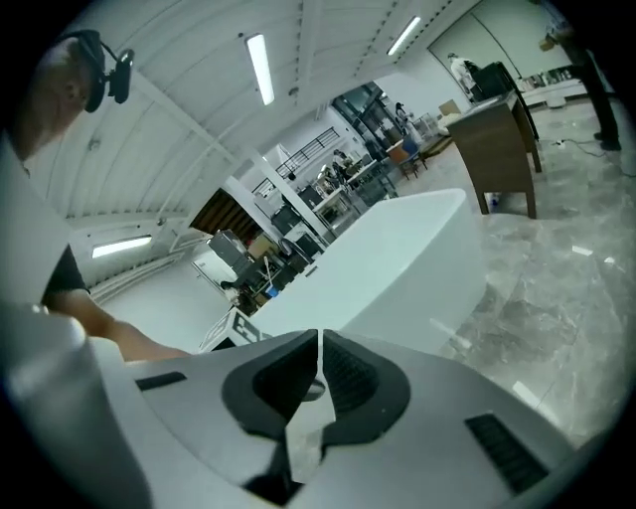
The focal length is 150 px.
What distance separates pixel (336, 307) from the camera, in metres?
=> 0.489 metres or so.
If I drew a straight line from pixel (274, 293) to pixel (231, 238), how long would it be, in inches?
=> Estimated: 115.8 inches.
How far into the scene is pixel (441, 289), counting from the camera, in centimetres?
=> It's about 44.5 centimetres away.
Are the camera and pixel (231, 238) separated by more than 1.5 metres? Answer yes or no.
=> Yes
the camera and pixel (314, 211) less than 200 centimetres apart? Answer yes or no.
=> No
